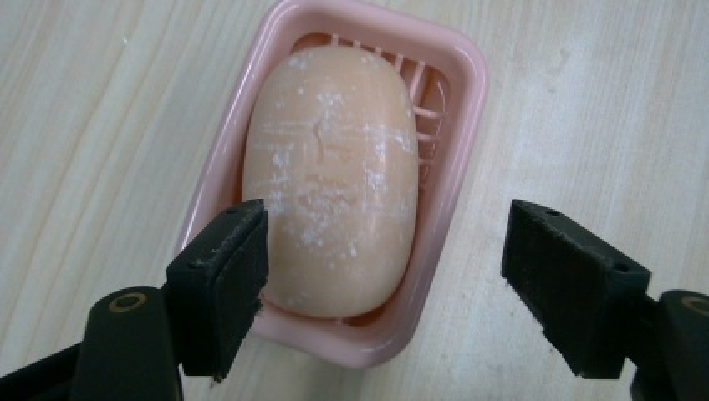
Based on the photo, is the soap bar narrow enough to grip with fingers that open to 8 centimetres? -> yes
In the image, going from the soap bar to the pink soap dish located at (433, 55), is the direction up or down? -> up
